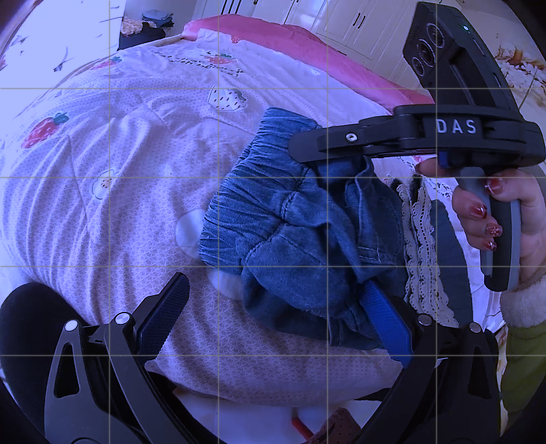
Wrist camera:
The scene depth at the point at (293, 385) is 4.9 inches.
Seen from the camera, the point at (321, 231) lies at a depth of 4.1 inches.
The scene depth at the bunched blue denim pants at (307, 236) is 4.0 inches.
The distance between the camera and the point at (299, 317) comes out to 5.0 inches.
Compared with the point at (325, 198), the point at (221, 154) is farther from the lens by 3.4 inches.
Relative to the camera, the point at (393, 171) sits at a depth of 13.4 inches.
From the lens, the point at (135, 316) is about 2.6 inches away.
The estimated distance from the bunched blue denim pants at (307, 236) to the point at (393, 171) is 13.1 inches.
